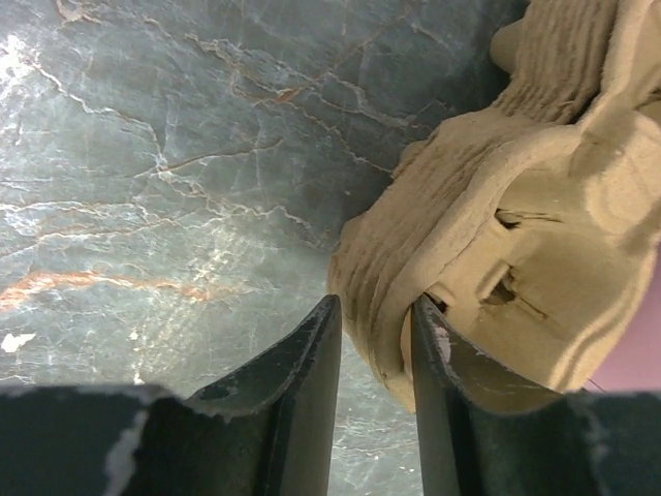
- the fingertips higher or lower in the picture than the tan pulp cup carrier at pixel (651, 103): Lower
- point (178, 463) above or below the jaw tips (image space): Below
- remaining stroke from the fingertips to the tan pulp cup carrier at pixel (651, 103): 77 mm
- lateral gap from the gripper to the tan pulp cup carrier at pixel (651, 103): Right 111 mm
